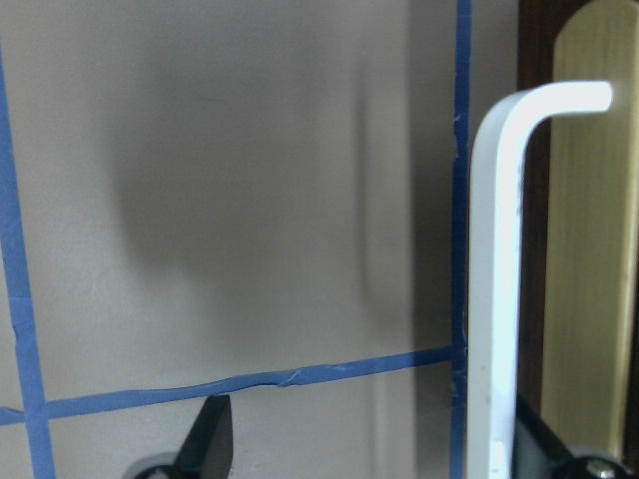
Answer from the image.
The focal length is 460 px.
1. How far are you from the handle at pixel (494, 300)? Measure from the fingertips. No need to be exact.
6 centimetres
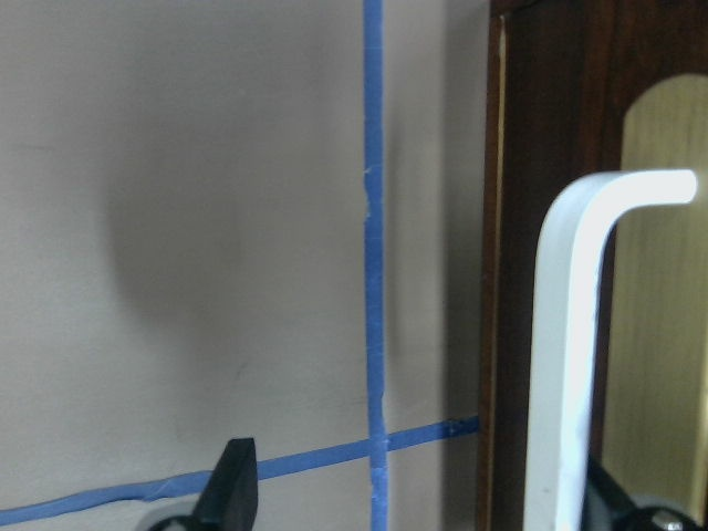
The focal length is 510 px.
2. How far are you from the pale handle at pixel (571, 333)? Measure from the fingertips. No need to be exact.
7 centimetres
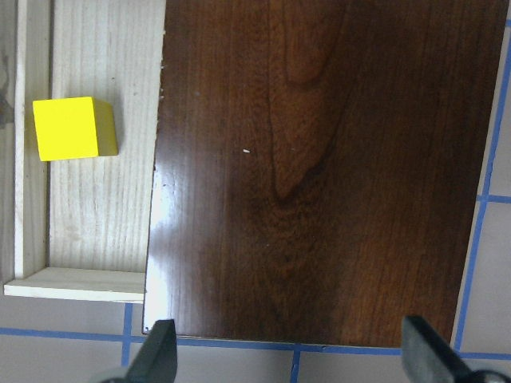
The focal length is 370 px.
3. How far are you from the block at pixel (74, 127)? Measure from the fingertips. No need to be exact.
24 centimetres
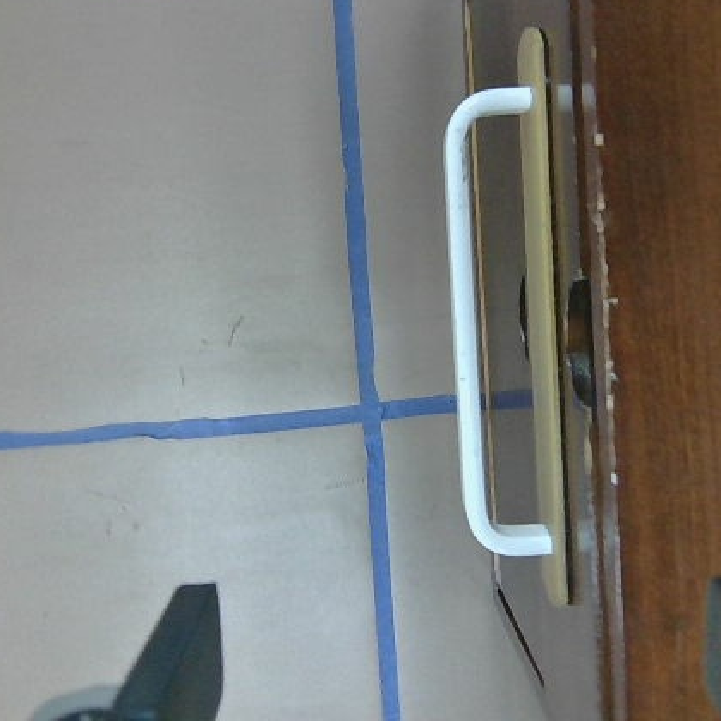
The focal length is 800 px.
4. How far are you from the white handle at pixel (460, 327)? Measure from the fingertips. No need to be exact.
15 centimetres
